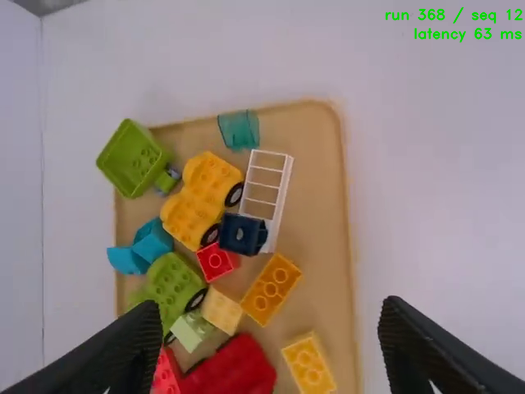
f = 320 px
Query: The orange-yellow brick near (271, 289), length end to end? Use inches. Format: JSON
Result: {"estimate_in": 2.7}
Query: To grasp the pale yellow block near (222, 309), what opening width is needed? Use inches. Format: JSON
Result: {"estimate_in": 1.7}
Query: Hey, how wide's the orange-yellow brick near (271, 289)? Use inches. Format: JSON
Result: {"estimate_in": 1.3}
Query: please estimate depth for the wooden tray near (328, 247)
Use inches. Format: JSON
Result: {"estimate_in": 12.1}
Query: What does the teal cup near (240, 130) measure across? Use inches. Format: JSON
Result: {"estimate_in": 1.6}
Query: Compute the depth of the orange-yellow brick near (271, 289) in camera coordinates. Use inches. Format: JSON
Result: {"estimate_in": 12.0}
